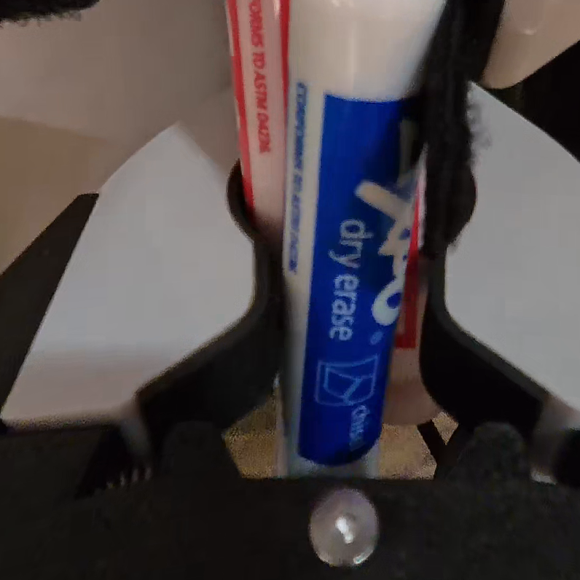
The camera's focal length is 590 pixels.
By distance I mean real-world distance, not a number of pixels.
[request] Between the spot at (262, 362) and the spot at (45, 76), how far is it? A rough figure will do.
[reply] 10 centimeters
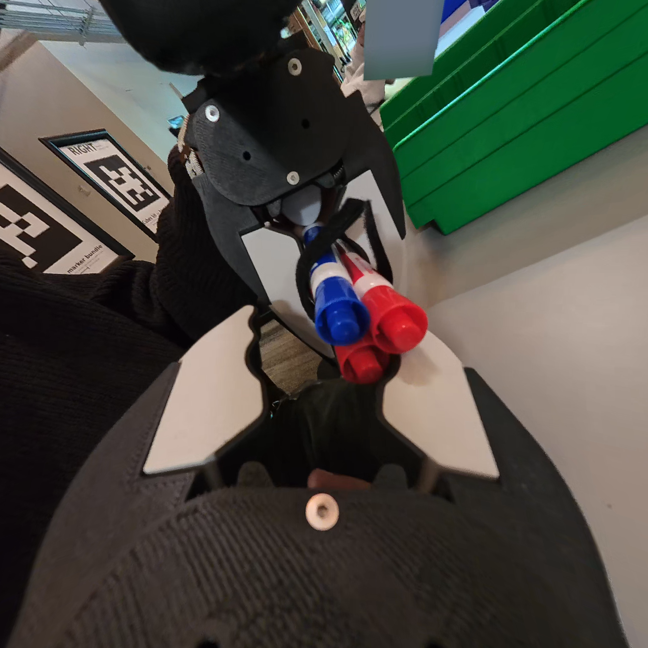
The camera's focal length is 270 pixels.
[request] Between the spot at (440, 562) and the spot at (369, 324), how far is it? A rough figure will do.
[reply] 6 centimeters
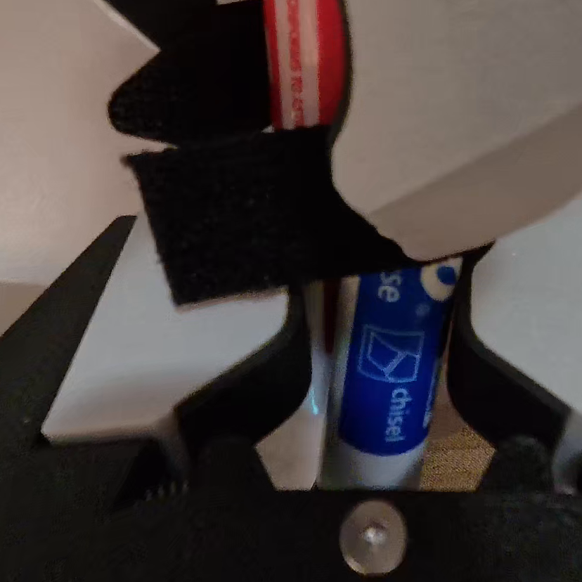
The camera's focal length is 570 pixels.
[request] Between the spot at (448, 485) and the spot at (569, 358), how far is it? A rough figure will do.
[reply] 36 centimeters
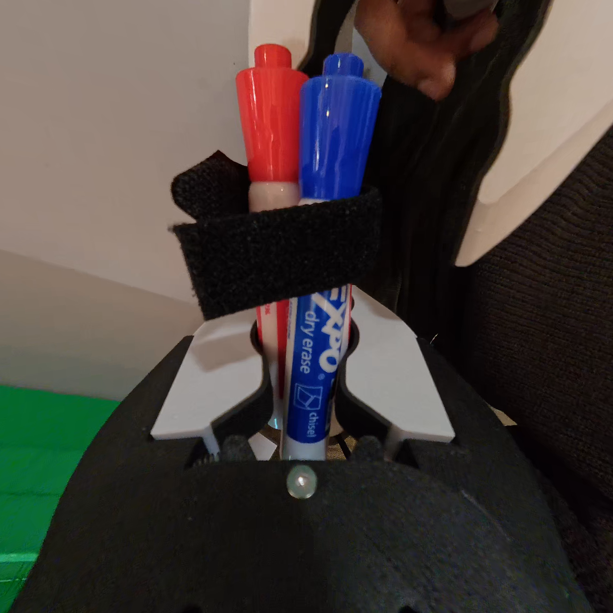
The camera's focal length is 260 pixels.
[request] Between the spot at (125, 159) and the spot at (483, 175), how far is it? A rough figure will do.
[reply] 17 centimeters
